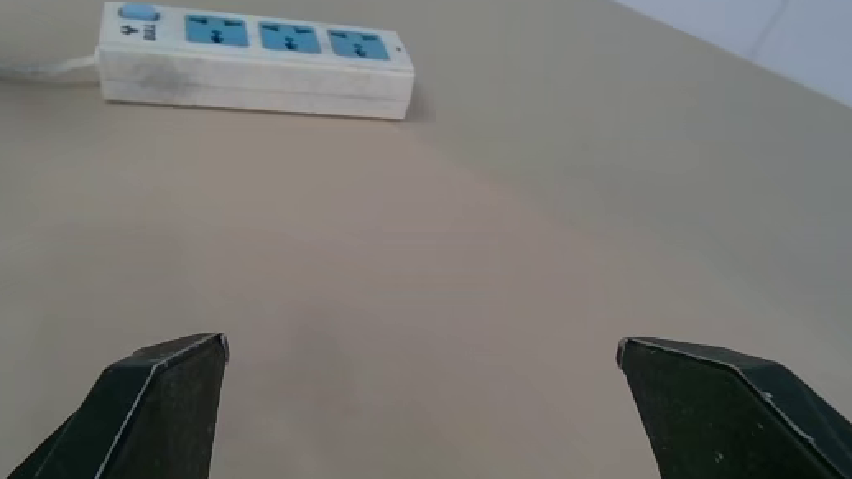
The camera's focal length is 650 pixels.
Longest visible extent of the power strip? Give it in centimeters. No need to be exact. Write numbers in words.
seventeen centimetres
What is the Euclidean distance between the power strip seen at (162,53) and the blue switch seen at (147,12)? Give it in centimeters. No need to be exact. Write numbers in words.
four centimetres
